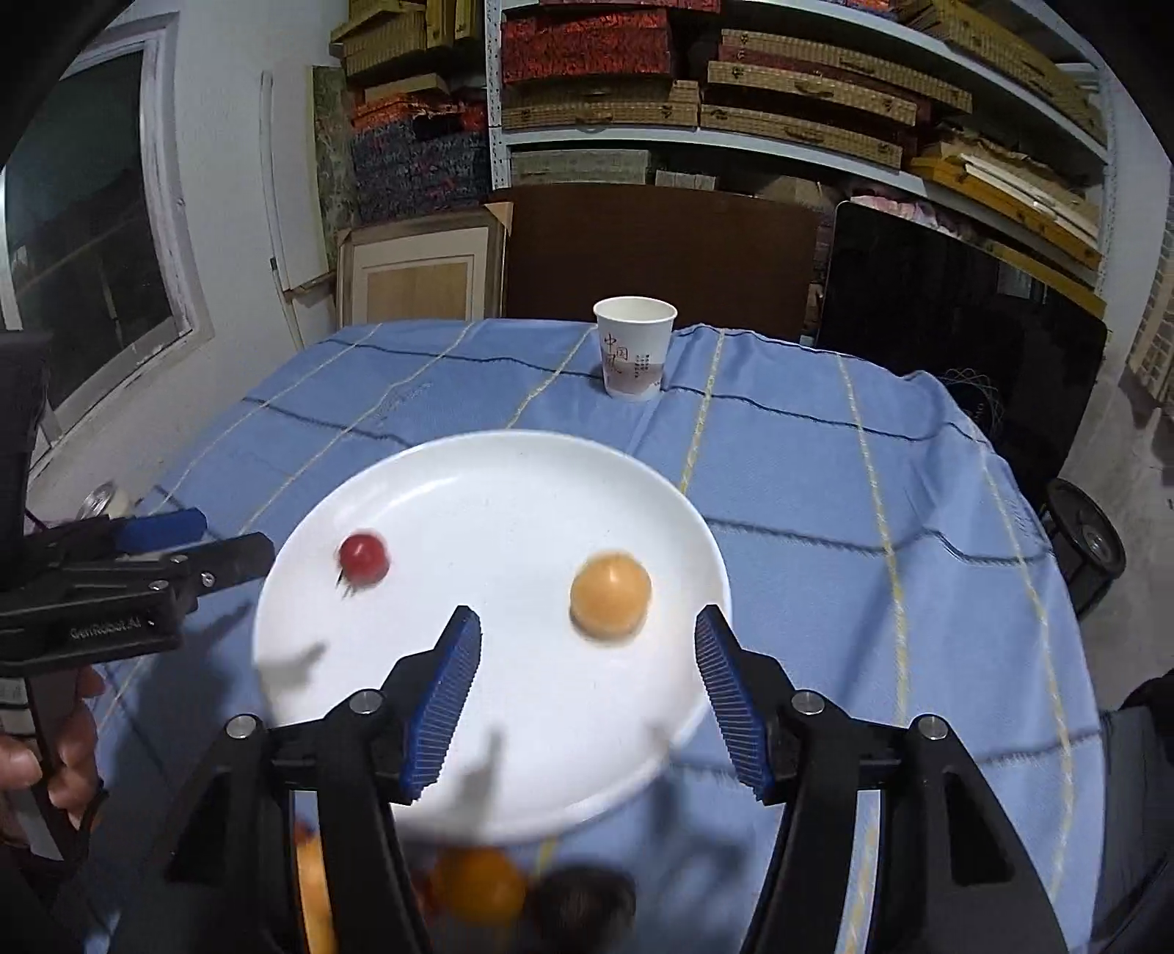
Which one would leave less free room on a small plate if set down on it, the red cherry tomato at <364, 555> or the paper cup? the paper cup
A list sorted from nearest to farthest from the camera puts the paper cup before the red cherry tomato at <364, 555>. Is that order wrong or correct? wrong
If y grows downward from the top of the photo, does the paper cup have a bigger y than the round pale-orange fruit at <611, 595>? no
In pixel coordinates where y counts downward from the top row, which of the paper cup or the red cherry tomato at <364, 555> has the smaller y value? the paper cup
Which side of the red cherry tomato at <364, 555> do I nudge, right or left, so it ends up closer to the middle of the image? left
If a sheet slid horizontally across the camera's lens and covered the red cherry tomato at <364, 555> before the paper cup, which side did it come in from, left or right? left
